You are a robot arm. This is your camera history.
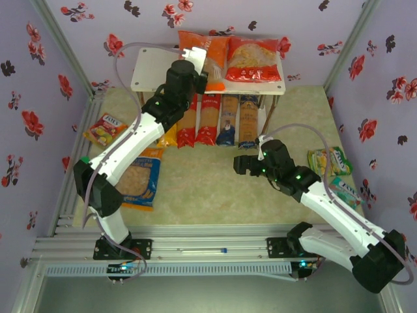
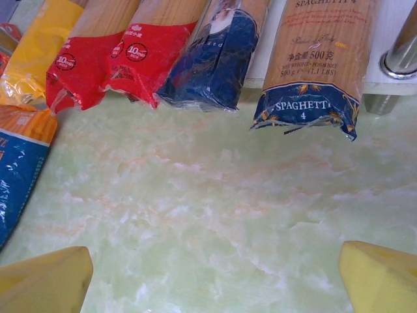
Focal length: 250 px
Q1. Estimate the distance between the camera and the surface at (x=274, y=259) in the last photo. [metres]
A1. about 0.240 meters

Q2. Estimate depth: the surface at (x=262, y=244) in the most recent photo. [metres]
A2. about 0.248 meters

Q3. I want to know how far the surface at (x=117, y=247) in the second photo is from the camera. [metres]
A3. about 0.297 meters

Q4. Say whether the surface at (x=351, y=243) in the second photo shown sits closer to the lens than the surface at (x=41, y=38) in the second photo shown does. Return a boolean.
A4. true

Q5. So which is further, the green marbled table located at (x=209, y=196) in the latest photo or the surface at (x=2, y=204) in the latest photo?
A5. the surface at (x=2, y=204) in the latest photo

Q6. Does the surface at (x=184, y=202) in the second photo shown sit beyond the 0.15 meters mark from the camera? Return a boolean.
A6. true

